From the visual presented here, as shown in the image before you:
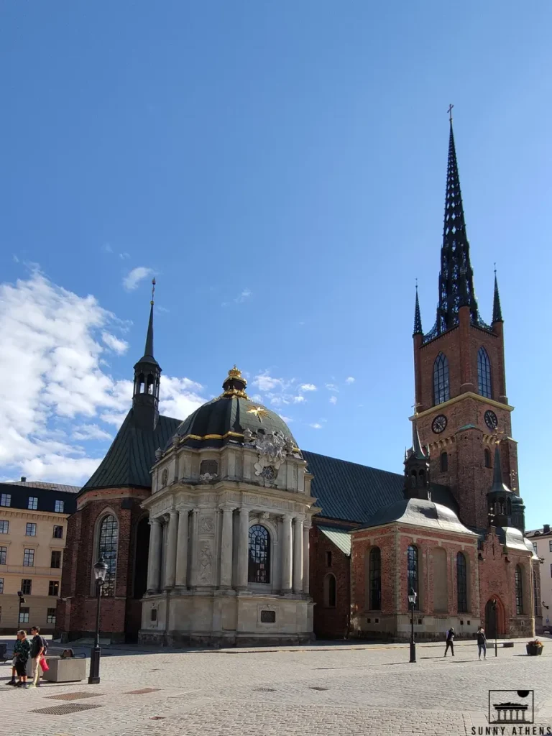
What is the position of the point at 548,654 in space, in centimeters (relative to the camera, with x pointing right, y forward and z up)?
(1408, 3662, -1483)

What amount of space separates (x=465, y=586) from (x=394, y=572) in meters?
8.14

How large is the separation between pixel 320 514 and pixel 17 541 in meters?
33.6

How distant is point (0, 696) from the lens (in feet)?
57.8

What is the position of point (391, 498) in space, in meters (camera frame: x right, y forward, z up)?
(10.81, 66.31, -12.23)

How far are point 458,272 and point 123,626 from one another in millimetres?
53014

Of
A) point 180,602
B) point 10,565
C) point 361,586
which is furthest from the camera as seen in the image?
point 10,565

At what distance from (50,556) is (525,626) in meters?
46.3

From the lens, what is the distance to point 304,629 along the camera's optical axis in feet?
145

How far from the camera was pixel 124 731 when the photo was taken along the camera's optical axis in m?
12.4

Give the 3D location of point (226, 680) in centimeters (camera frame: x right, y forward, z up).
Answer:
(-149, 2142, -946)

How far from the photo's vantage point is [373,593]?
50062mm

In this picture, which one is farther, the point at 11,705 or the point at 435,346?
the point at 435,346

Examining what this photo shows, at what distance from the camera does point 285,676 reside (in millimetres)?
22609

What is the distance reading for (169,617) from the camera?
41719 mm

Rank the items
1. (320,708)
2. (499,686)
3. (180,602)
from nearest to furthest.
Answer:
1. (320,708)
2. (499,686)
3. (180,602)

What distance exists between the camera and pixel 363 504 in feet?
204

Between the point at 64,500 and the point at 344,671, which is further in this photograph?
the point at 64,500

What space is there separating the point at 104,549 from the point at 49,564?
87.1ft

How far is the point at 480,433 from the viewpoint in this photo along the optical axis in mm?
69438

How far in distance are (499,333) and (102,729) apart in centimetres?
6998

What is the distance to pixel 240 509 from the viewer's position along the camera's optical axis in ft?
143

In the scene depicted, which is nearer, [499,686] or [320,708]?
[320,708]
